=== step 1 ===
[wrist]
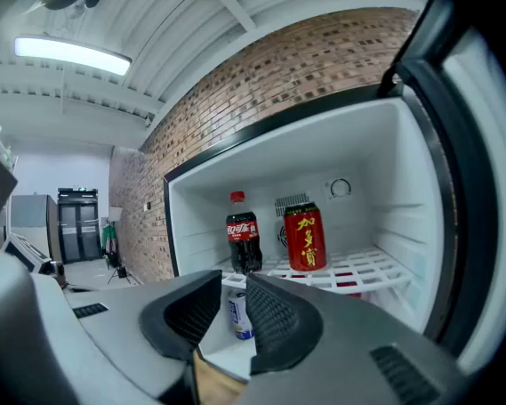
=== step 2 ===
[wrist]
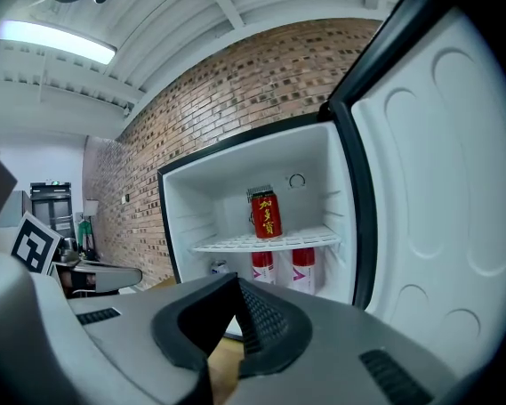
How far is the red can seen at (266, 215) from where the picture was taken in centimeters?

29.9 cm

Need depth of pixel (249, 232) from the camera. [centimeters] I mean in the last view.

44.7 cm

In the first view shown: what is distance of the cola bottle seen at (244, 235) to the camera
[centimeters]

23.5 cm

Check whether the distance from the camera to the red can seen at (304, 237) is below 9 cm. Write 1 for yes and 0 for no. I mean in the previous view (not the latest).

0

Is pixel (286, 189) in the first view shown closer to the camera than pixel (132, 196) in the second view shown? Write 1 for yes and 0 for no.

1

